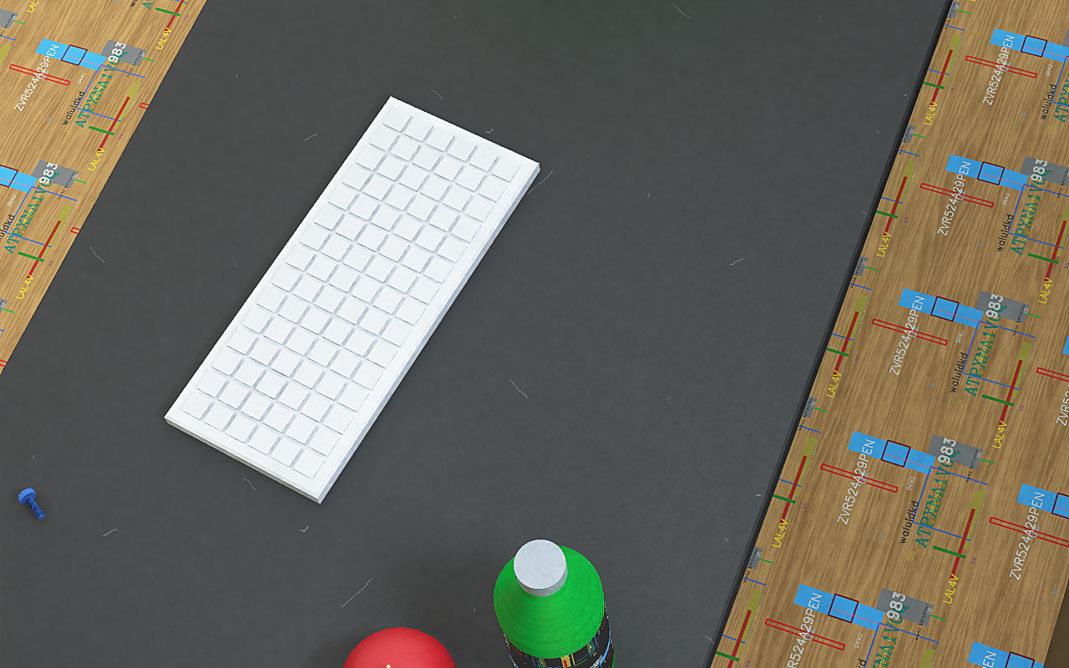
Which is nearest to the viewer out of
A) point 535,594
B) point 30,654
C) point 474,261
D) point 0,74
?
point 535,594

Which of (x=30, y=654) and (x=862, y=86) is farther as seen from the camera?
(x=862, y=86)

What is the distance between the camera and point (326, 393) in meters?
1.395

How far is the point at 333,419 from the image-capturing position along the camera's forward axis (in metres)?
1.385

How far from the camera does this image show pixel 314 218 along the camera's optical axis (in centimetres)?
146.5

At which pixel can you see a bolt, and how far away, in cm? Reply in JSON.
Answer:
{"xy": [29, 499], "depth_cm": 139.0}

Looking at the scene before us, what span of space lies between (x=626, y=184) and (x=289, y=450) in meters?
0.317

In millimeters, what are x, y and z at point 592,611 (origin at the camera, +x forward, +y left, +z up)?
(1184, -34, -164)

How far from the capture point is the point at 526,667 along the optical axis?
123.1cm

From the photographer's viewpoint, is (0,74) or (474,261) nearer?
(474,261)

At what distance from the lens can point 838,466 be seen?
209.8cm

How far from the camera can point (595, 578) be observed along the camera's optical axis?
47.05 inches

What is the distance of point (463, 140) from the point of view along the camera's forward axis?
4.854 feet

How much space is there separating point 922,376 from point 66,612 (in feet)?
3.537

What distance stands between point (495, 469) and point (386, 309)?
143 millimetres

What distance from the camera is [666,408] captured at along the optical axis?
54.50 inches

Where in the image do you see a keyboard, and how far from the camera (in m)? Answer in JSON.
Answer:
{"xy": [352, 298], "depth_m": 1.431}

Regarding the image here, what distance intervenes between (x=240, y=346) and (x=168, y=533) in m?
0.142

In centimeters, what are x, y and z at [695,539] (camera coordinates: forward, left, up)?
(133.9, -10.8, -13.8)
